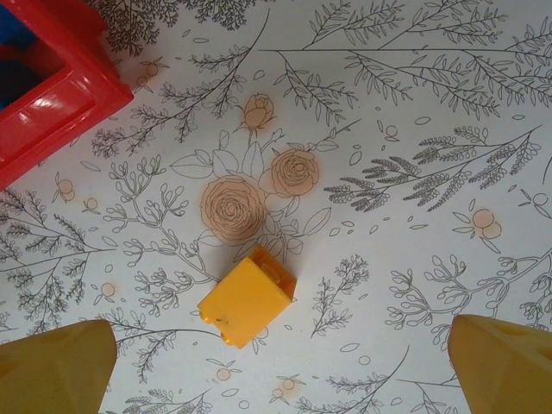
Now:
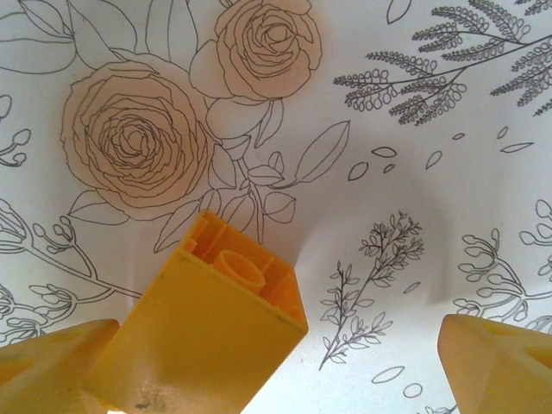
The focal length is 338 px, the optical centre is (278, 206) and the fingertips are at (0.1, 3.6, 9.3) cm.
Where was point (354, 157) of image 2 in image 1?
[333, 225]
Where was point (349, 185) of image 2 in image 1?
[330, 238]
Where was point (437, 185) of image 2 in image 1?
[376, 242]
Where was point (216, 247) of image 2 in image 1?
[261, 262]
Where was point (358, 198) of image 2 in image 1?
[334, 245]
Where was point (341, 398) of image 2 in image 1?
[322, 358]
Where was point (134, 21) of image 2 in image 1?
[238, 159]
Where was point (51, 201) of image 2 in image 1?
[191, 232]
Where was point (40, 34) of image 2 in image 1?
[200, 163]
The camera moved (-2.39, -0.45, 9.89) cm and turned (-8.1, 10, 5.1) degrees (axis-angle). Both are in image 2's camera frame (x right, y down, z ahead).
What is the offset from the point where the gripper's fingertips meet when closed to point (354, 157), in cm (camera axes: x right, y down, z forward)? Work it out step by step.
Same point in image 1: (333, 225)
Lens distortion: small
With the camera's turn undone = (333, 225) rotated by (8.1, -10, -5.1) degrees = (273, 175)
Disparity in x = 273 − 354 = -81 px
Pixels from centre = 273 − 278 = -5 px
Depth = (focal length × move right − pixels from centre × move ahead) ÷ disparity = (338 × (-2.39) − (-5) × 9.89) ÷ (-81) = (-807.82 − (-49.45)) ÷ (-81) = -758.37 ÷ (-81) = 9.4 cm
Right of the camera = (x − centre x) × depth ÷ focal length = (354 − 278) × 9.4 ÷ 338 = 2.1 cm
Down from the camera = (y − centre y) × depth ÷ focal length = (157 − 206) × 9.4 ÷ 338 = -1.4 cm
Offset = (right, down, depth) − fingertips = (2.1, -1.4, 9.4) − (0.1, 3.6, 9.3) = (2.0, -5.0, 0.1) cm
Would the fingertips close on that exact spot? no
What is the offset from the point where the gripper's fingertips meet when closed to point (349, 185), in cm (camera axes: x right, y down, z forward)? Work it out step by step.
Same point in image 1: (330, 238)
Lens distortion: small
With the camera's turn undone = (330, 238) rotated by (8.1, -10, -5.1) degrees = (271, 188)
Disparity in x = 271 − 349 = -78 px
Pixels from centre = 271 − 278 = -7 px
Depth = (focal length × move right − pixels from centre × move ahead) ÷ disparity = (338 × (-2.39) − (-7) × 9.89) ÷ (-78) = (-807.82 − (-69.23)) ÷ (-78) = -738.59 ÷ (-78) = 9.5 cm
Right of the camera = (x − centre x) × depth ÷ focal length = (349 − 278) × 9.5 ÷ 338 = 2.0 cm
Down from the camera = (y − centre y) × depth ÷ focal length = (185 − 206) × 9.5 ÷ 338 = -0.6 cm
Offset = (right, down, depth) − fingertips = (2.0, -0.6, 9.5) − (0.1, 3.6, 9.3) = (1.9, -4.2, 0.2) cm
Would the fingertips close on that exact spot? no
